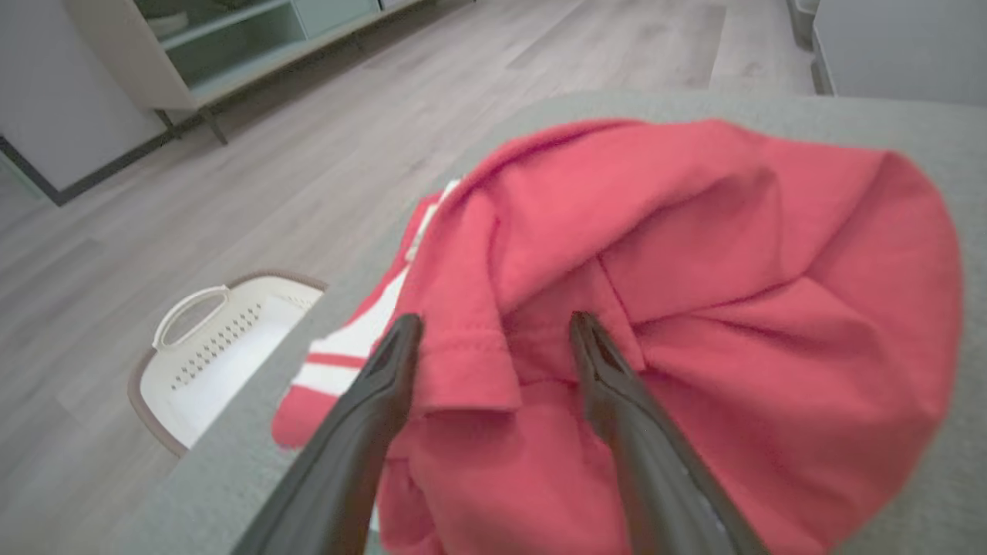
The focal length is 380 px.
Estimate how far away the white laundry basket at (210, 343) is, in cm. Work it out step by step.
Real span ≈ 24.8 cm
Edge pixels: (143, 421), (273, 270)
Span in pixels = sqrt((273 - 143)^2 + (421 - 270)^2) = 199 px
Depth = focal length * real span / span in pixels = 380 * 24.8 / 199 = 47.4 cm
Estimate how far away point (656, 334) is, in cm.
9.8
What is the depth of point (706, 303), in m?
0.093
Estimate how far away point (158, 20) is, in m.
1.131
